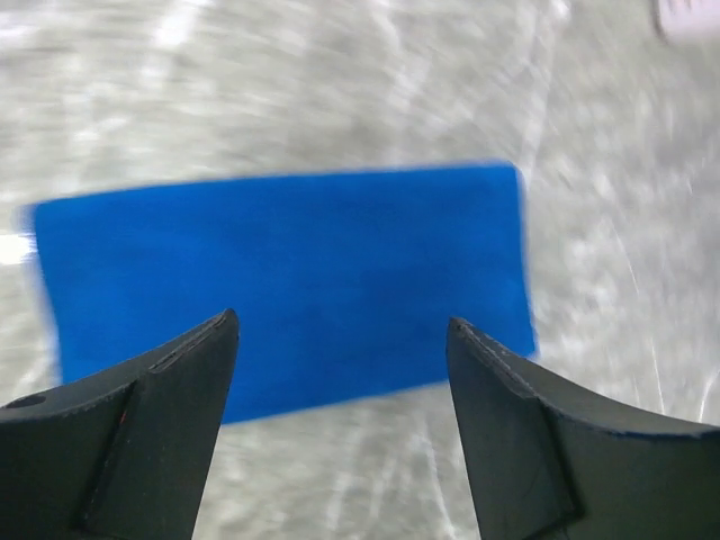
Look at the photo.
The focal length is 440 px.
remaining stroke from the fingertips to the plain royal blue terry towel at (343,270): 10.7cm.
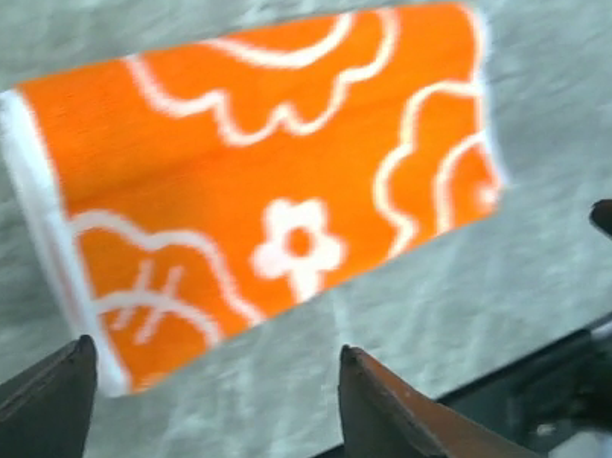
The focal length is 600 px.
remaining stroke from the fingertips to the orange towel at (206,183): 11.4cm.
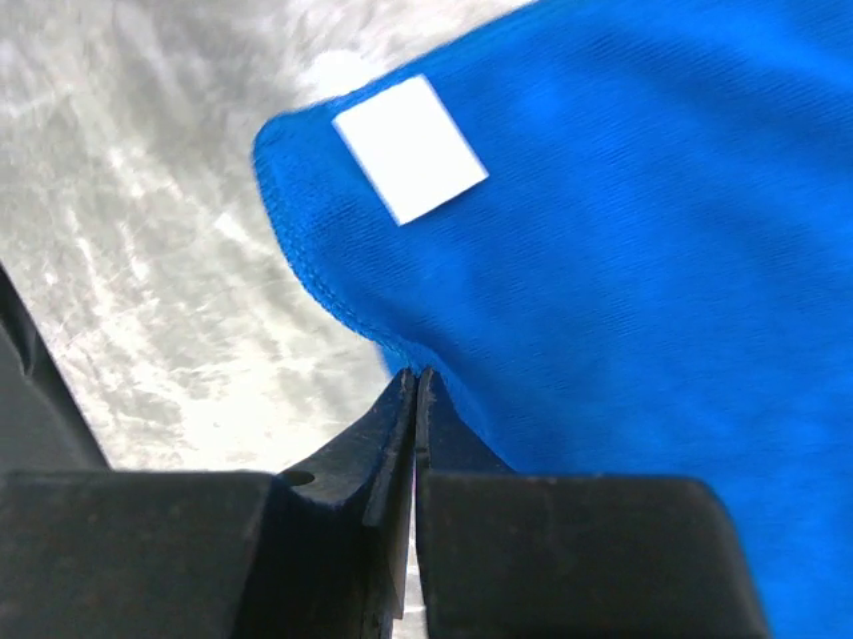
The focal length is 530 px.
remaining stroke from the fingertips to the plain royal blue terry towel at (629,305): 2.0cm.
